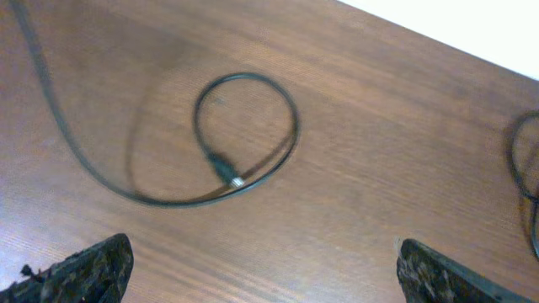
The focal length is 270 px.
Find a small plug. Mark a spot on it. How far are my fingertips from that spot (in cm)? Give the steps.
Where the fingertips would meet: at (266, 250), depth ≈ 9.5 cm
Small plug: at (225, 171), depth ≈ 32.2 cm
Ahead = object depth − fingertip depth = 32.2 − 9.5 = 22.7 cm
Right of the fingertips ≈ -4.9 cm
Down from the fingertips ≈ -1.1 cm
Total distance = √(ahead² + right² + down²) = √(22.7² + (-4.9)² + (-1.1)²) = 23.2 cm
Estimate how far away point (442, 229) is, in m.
0.341
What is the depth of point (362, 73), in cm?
37.4
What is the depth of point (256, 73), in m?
0.356
